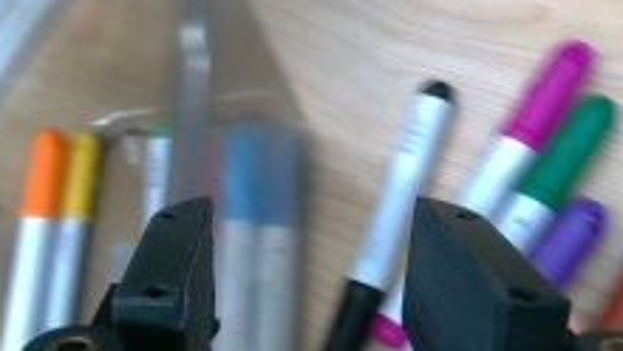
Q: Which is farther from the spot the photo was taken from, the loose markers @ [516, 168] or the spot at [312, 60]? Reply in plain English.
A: Given the loose markers @ [516, 168] and the spot at [312, 60], the farther one from the lens is the spot at [312, 60].
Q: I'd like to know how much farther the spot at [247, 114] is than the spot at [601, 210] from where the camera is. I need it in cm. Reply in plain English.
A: From the camera, the spot at [247, 114] is more distant than the spot at [601, 210] by 7.8 centimeters.
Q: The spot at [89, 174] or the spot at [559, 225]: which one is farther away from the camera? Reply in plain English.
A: Of the pair the spot at [89, 174] and the spot at [559, 225], the one farther out is the spot at [89, 174].
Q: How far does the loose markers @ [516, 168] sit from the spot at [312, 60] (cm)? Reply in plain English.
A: The distance of the spot at [312, 60] from the loose markers @ [516, 168] is about 11.1 centimeters.
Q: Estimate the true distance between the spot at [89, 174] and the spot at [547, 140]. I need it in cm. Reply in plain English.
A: distance from the spot at [89, 174] to the spot at [547, 140] is roughly 20.8 centimeters
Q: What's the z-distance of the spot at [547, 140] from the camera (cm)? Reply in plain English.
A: As far as I can tell, the spot at [547, 140] is 23.6 centimeters from the camera.
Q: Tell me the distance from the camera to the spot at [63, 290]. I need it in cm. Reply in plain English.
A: Relative to the camera, the spot at [63, 290] sits at a depth of 27.6 centimeters.
